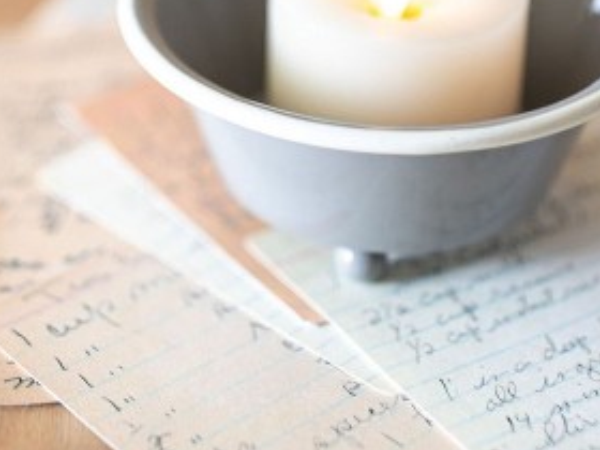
(1) Could you work out the distance between the gray metal bowl @ column 361, row 159 and the bowl rim @ column 378, row 136 (millimeters)? Roughly is fine. Return JSON.
Solution: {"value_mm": 8}
(2) Please compute the straight-line distance between the cream colored card @ column 228, row 412 and the candle @ column 395, row 28. (in millimeters) Roughly is fine. Return JSON.
Solution: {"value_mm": 65}
